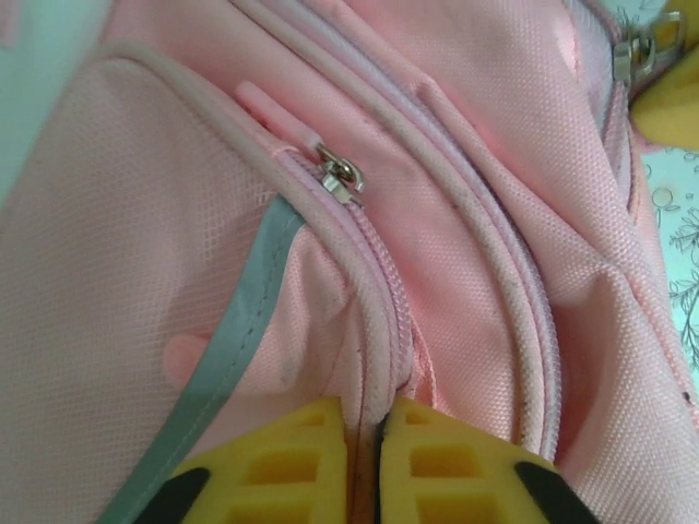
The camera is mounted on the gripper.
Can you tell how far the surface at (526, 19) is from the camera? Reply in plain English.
Roughly 8.5 centimeters.
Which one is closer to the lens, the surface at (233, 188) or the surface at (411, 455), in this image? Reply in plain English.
It's the surface at (411, 455).
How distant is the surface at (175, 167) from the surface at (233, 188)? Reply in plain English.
I get 2.1 centimeters.
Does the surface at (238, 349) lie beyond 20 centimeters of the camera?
nope
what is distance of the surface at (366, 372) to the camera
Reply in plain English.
I'd estimate 7.7 centimeters.
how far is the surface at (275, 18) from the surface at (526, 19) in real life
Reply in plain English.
About 5.6 centimeters apart.
